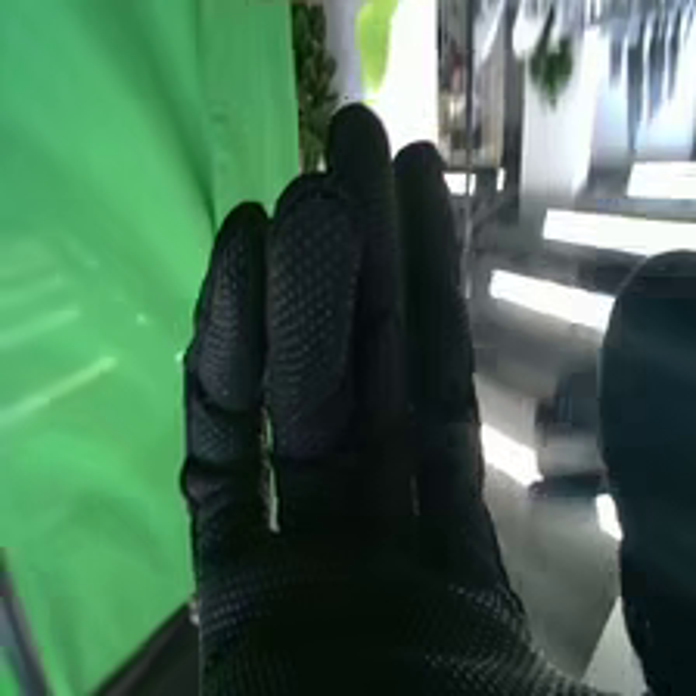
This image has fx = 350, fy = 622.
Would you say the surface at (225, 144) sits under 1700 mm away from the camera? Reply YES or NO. YES
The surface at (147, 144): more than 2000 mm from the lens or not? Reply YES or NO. NO
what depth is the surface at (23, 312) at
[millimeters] 941 mm
